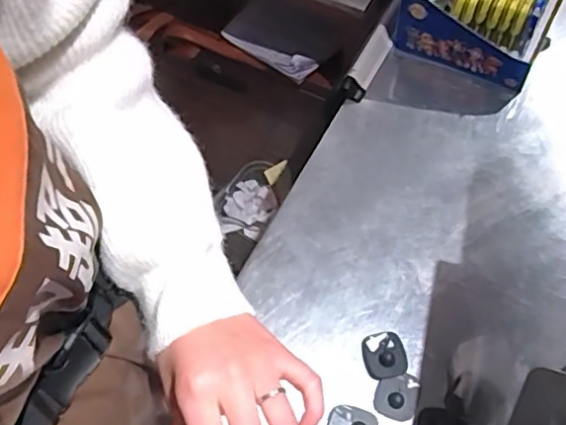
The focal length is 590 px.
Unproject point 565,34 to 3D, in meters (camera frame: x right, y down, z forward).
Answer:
(0.388, -0.245, 0.814)

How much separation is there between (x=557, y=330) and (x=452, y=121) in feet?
0.910

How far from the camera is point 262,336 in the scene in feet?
1.237

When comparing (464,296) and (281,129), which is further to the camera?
(281,129)

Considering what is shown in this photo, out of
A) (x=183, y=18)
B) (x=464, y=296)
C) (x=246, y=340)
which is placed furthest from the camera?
(x=183, y=18)

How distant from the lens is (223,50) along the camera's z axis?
1051 millimetres

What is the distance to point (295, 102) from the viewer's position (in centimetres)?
113.7

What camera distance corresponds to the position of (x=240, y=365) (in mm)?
347

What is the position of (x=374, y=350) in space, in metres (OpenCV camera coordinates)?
(0.092, 0.139, 0.595)

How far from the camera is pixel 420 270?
638 millimetres

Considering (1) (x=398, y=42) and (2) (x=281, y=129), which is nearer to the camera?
(1) (x=398, y=42)

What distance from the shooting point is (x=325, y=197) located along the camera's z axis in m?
0.695

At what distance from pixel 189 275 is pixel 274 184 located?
93.1 cm

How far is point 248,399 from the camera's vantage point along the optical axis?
338 millimetres

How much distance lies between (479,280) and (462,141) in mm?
182

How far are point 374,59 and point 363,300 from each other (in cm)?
32.9

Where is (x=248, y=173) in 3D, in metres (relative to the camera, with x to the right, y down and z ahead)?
(-0.078, -0.088, 1.341)

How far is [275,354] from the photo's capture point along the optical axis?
0.366 m

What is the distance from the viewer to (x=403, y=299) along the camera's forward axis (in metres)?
0.625

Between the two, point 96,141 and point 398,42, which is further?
point 398,42

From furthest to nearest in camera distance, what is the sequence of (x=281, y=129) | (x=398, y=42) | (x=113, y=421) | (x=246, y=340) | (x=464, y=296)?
1. (x=281, y=129)
2. (x=398, y=42)
3. (x=464, y=296)
4. (x=113, y=421)
5. (x=246, y=340)

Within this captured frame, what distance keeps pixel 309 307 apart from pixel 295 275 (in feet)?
0.131
